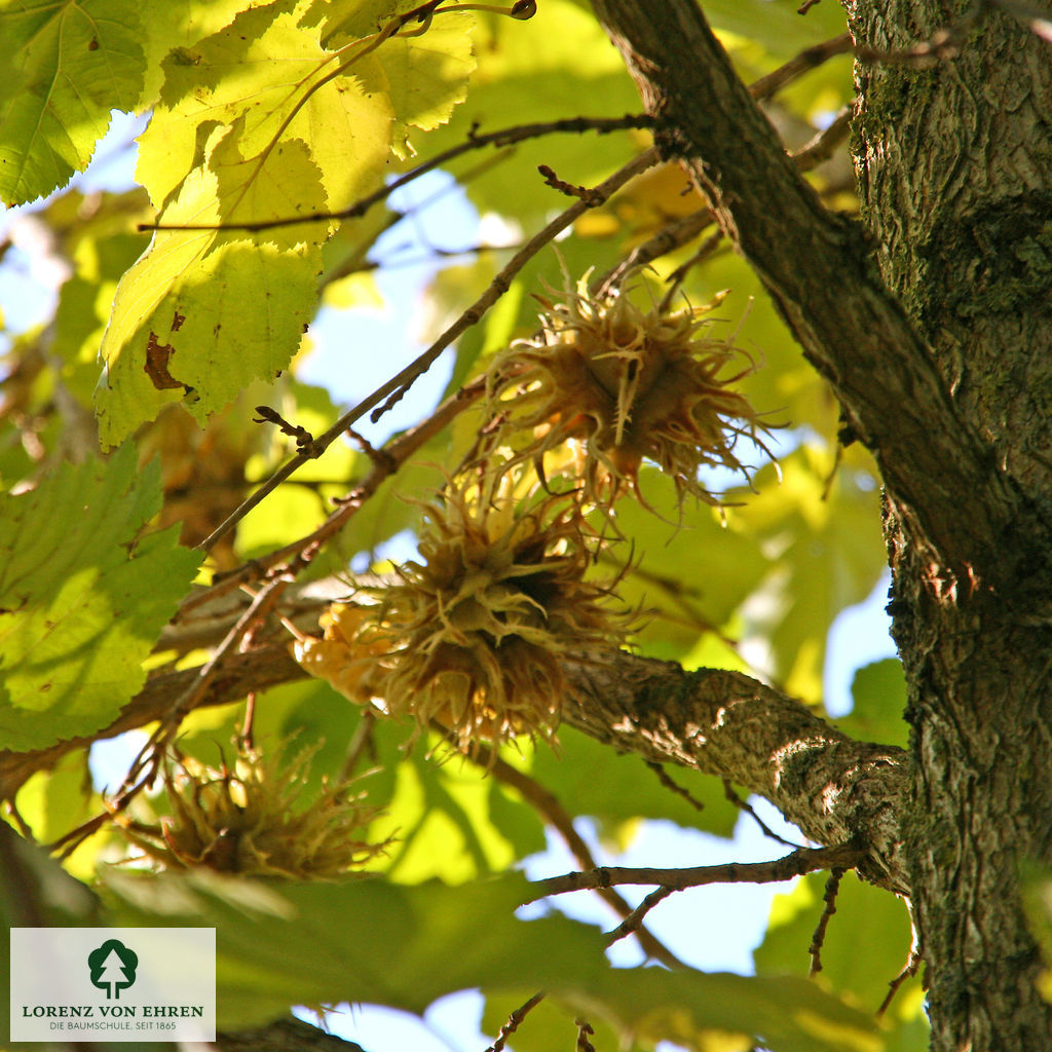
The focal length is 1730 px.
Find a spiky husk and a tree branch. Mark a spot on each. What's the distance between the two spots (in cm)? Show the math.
Spiky husk: at (489, 614), depth ≈ 41.9 cm
Tree branch: at (749, 747), depth ≈ 38.4 cm
Offset across the image ≈ 6.5 cm
Depth offset = 41.9 - 38.4 = 3.5 cm
Distance = √(offset across the image² + depth offset²) = √(6.5² + 3.5²) = 7.4 cm
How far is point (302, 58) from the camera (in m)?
0.404
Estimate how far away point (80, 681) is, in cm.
37.0
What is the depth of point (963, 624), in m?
0.331
